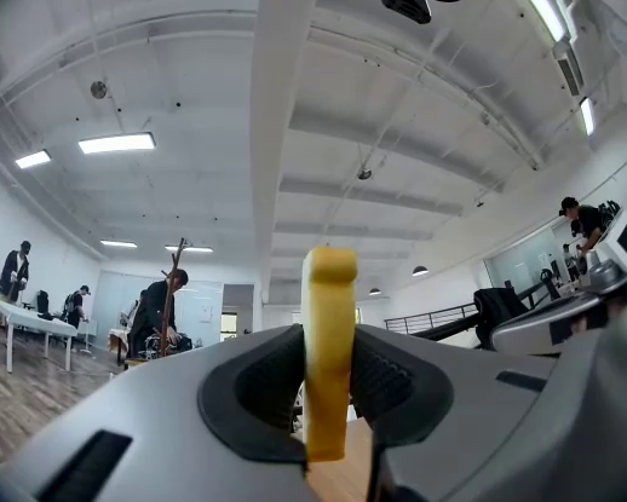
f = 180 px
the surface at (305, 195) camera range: 12.9ft
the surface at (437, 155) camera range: 9.4ft
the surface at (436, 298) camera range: 20.1ft
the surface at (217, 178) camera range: 10.5ft
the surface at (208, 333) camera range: 15.4ft
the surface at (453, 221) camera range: 17.8ft
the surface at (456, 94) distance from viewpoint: 5.0ft
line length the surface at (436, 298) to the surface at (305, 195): 20.2ft
